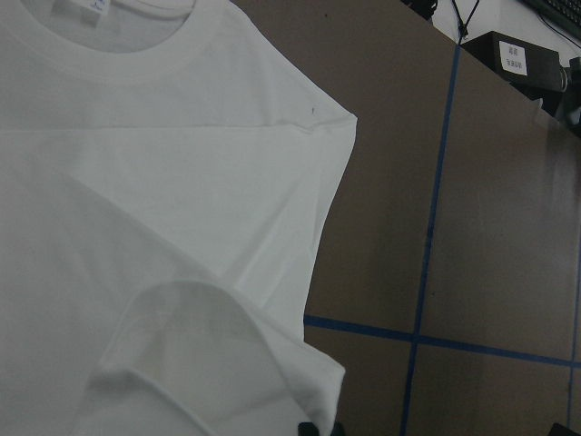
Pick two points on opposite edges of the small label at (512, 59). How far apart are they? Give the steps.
Actual size ≈ 5.1 cm
Edges: (511, 44), (514, 73)
Apparent size = √((514 - 511)² + (73 - 44)²) = 29 px
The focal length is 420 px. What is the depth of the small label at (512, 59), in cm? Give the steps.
Depth = focal length · actual size / apparent size = 420 · 5.1 / 29 = 73.9 cm
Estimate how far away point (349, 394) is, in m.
0.445
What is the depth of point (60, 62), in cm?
31.3
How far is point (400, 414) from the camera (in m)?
0.486
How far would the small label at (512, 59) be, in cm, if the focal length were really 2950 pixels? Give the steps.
Depth = focal length · actual size / apparent size = 2950 · 5.1 / 29 = 518.8 cm
